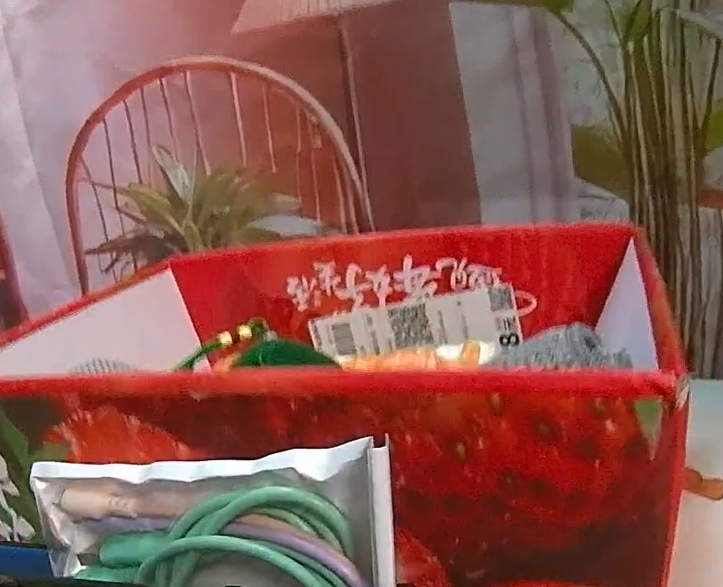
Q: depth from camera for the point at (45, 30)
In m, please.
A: Estimated at 0.749 m.
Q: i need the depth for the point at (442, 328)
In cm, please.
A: Its depth is about 38.9 cm.
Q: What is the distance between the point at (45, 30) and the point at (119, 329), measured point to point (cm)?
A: approx 57.9 cm
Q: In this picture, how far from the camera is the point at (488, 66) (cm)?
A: Depth: 58.6 cm.
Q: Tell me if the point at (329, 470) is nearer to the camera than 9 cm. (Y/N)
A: N
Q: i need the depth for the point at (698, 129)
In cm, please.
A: The camera is 52.3 cm from the point at (698, 129).
